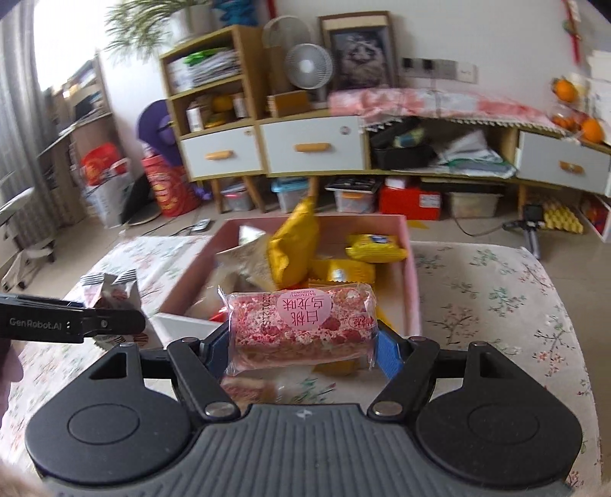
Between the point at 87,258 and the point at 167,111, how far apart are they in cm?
90.4

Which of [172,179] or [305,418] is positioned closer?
[305,418]

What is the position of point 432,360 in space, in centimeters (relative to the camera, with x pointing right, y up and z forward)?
(4.0, -3.1, 7.8)

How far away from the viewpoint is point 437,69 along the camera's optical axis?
84.7 centimetres

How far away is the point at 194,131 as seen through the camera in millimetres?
1052

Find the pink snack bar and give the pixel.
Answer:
(301, 328)

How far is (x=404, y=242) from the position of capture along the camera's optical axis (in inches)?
12.50

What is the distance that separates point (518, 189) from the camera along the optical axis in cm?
90.1

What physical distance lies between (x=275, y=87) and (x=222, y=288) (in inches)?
36.96

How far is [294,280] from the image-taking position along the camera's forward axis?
300mm

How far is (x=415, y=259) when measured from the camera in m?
0.341

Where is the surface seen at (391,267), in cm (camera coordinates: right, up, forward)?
(10.6, -0.8, 33.0)

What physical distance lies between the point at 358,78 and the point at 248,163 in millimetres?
572

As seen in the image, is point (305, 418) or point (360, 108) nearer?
point (305, 418)

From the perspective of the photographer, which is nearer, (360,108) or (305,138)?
(360,108)

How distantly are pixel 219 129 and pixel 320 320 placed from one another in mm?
1087

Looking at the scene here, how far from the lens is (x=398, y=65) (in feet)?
2.900

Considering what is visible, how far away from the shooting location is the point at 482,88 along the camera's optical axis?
83.0 cm
